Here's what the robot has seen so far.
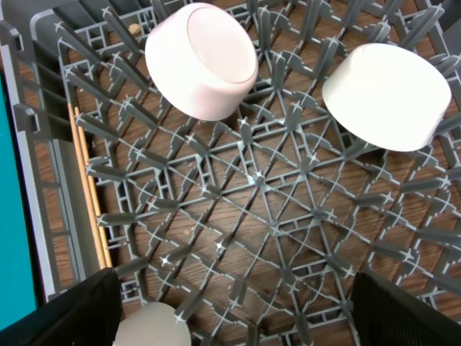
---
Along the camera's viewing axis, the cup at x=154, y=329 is 29cm out.
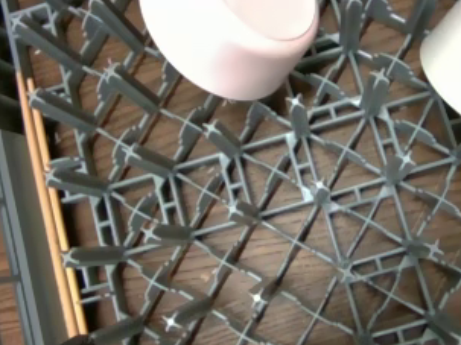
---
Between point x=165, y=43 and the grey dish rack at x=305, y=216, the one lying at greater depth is the grey dish rack at x=305, y=216.
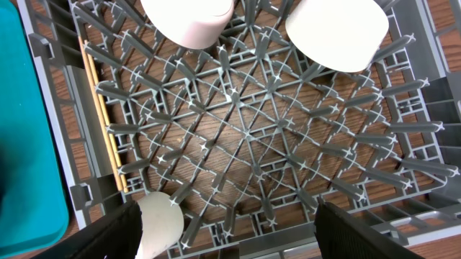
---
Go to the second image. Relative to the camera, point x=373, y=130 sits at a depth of 36cm.
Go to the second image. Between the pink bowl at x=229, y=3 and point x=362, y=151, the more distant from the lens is point x=362, y=151.
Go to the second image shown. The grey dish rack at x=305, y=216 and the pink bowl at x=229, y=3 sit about 16cm from each other.
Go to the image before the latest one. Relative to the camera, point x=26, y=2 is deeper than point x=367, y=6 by 7cm.
